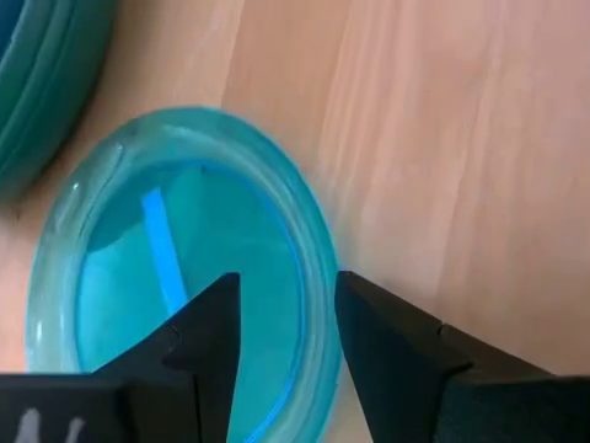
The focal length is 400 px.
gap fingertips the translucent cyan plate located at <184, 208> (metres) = 0.08
